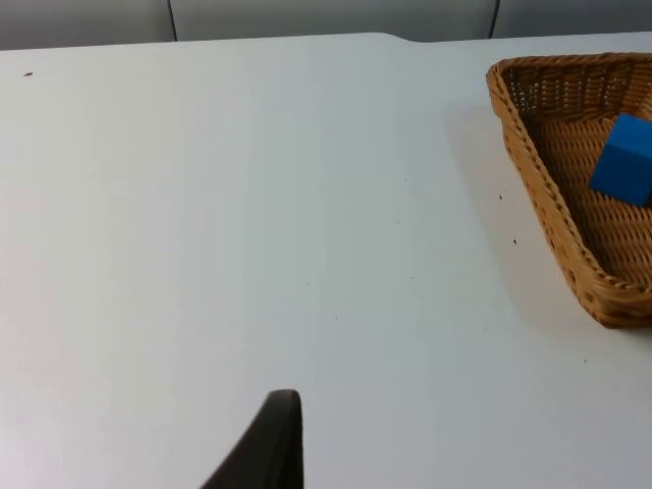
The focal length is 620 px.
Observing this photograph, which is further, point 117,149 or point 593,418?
point 117,149

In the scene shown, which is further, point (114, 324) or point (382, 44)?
point (382, 44)

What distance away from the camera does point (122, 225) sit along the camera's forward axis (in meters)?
0.537

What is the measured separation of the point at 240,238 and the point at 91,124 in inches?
8.83

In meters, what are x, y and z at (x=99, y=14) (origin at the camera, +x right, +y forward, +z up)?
(-0.279, 0.763, 0.291)

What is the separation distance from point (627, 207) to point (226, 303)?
350 millimetres

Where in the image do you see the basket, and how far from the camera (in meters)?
(540,195), 0.500 meters

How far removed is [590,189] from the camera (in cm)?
55.7

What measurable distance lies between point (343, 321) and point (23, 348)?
0.763ft

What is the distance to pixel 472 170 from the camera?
0.590 meters

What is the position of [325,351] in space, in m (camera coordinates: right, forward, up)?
(-0.003, 0.456, -0.071)

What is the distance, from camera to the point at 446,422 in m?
0.421

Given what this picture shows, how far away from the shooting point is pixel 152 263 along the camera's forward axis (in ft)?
1.672

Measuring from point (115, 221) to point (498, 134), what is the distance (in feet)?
1.230

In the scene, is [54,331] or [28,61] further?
[28,61]

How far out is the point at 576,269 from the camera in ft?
1.461

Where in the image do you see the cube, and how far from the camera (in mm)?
[623,162], 521 mm

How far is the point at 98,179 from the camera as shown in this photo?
0.575 metres

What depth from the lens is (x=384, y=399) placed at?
43.1 cm
